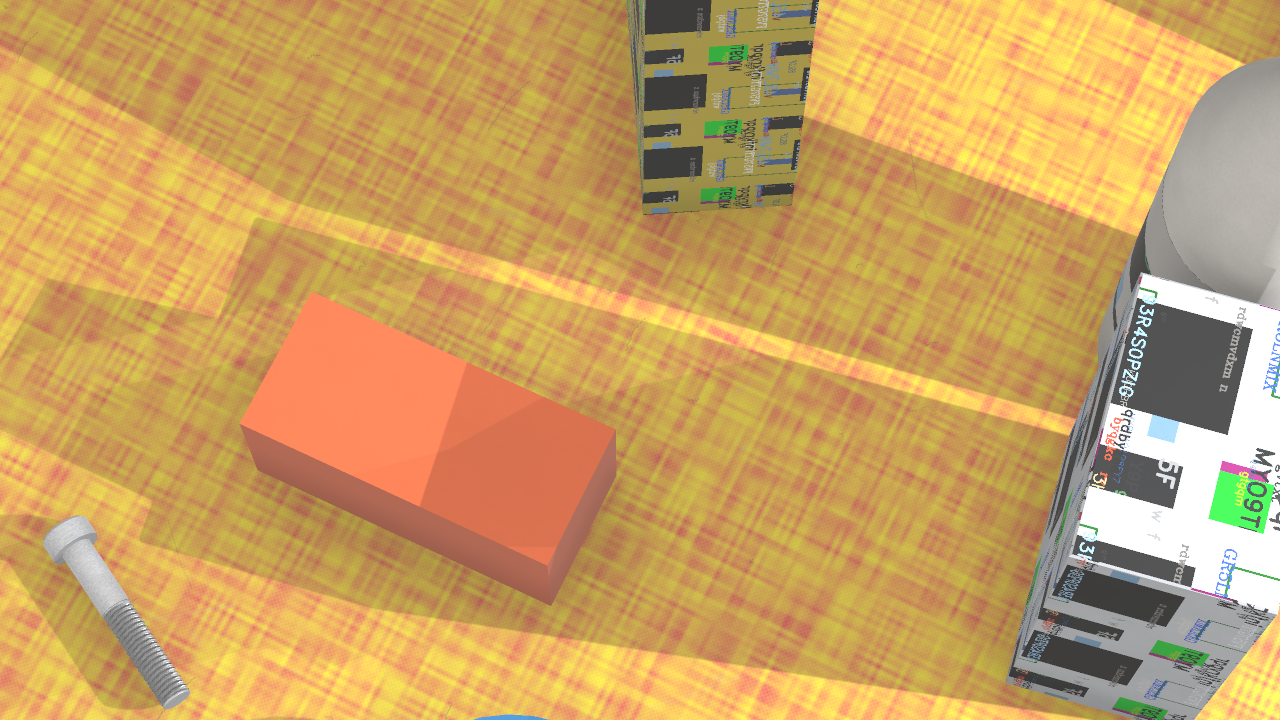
What's the spatial distance between the spot at pixel column 809, row 317 and the bolt at column 115, row 607 (centimetres)? Leave out the unit.

28.3

How far away from the viewer does the spot at pixel column 1223, row 186 sit (centimetres)? Leave out the unit.

96.4

Roughly how far is the box at column 1162, row 512 from the block at column 431, row 447 in the actual scene (centimetres)? Leave out the unit.

27.2

Let me know the depth of the spot at pixel column 705, row 77. In centimetres, please. Leave out the unit.

106.0

How far from the camera would you say the box at column 1162, row 512 is (centimetres)? Leave out the unit.

95.8

How far does the spot at pixel column 906, row 600 lie from the point of view of this shot (centimetres)? Leave out the unit.

112.6

